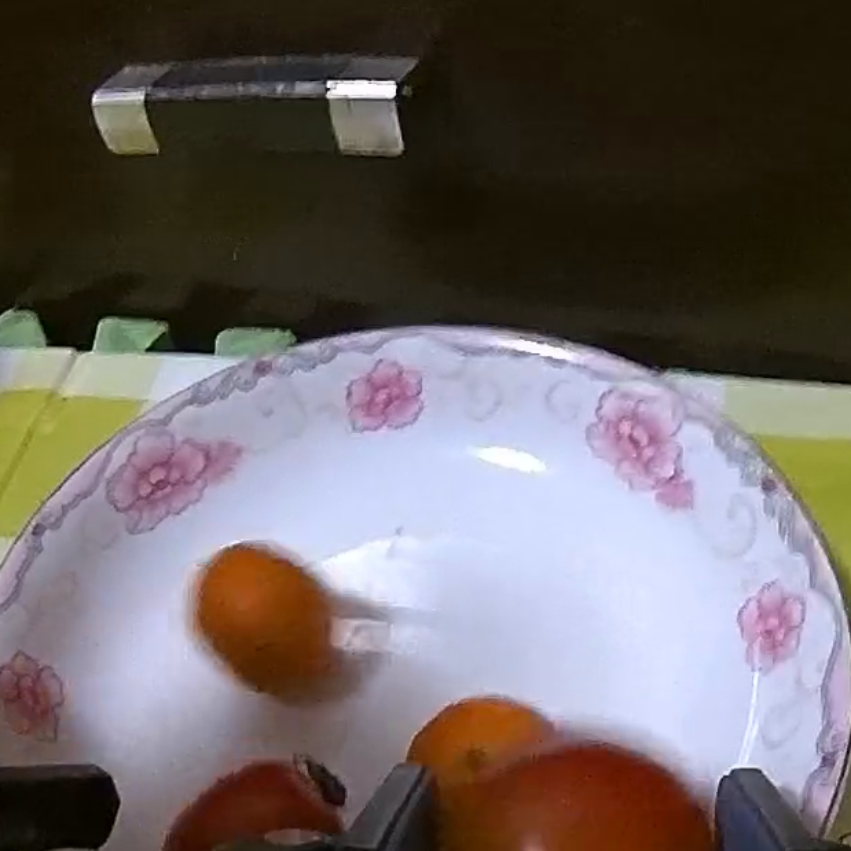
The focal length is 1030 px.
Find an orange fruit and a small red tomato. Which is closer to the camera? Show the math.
Orange fruit: pixel (261, 613), depth ≈ 20.2 cm
Small red tomato: pixel (261, 799), depth ≈ 15.7 cm
Compare the depths: 15.7 < 20.2
Answer: small red tomato
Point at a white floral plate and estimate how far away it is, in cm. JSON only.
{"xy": [529, 520], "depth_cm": 23.8}
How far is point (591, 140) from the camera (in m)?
0.24
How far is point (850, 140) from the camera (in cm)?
22.5
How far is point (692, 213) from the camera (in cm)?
24.9
